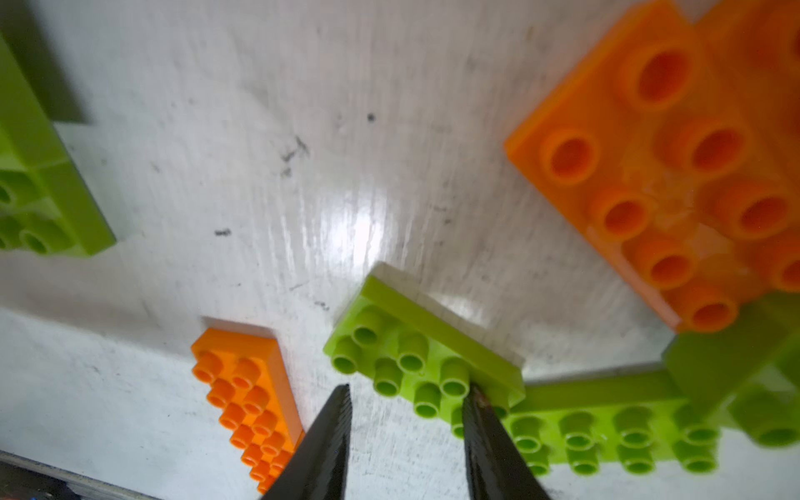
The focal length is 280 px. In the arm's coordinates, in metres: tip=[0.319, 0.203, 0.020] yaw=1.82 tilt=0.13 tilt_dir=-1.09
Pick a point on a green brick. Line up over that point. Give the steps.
Green brick: pixel (415, 367)
Where the gripper would land: (405, 390)
Error right in the image ≈ 0.004 m
Error up in the image ≈ 0.016 m
Image right, in the arm's axes = (cos(yaw), sin(yaw)) = (cos(1.82), sin(1.82)) = (-0.247, 0.969)
Image up, in the arm's axes = (-sin(yaw), cos(yaw)) = (-0.969, -0.247)
Move = error right × image right + error up × image up = 0.004 × (-0.247, 0.969) + 0.016 × (-0.969, -0.247) = (-0.016, 0.000) m
New position = tip + move = (0.319, 0.203) + (-0.016, 0.000) = (0.303, 0.203) m
Distance to move = √((-0.016)² + 0.000²) = 0.016 m
Already lined up (within 0.02 m)? 0.016 < 0.02, so yes
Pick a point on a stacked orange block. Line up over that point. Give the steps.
Stacked orange block: pixel (676, 173)
Where the gripper would land: (405, 390)
Error right in the image ≈ 0.054 m
Error up in the image ≈ 0.075 m
Image right, in the arm's axes = (cos(yaw), sin(yaw)) = (cos(1.82), sin(1.82)) = (-0.247, 0.969)
Image up, in the arm's axes = (-sin(yaw), cos(yaw)) = (-0.969, -0.247)
Move = error right × image right + error up × image up = 0.054 × (-0.247, 0.969) + 0.075 × (-0.969, -0.247) = (-0.086, 0.034) m
New position = tip + move = (0.319, 0.203) + (-0.086, 0.034) = (0.233, 0.237) m
Distance to move = √((-0.086)² + 0.034²) = 0.092 m
Already lined up (within 0.02 m)? 0.092 ≥ 0.02, so no
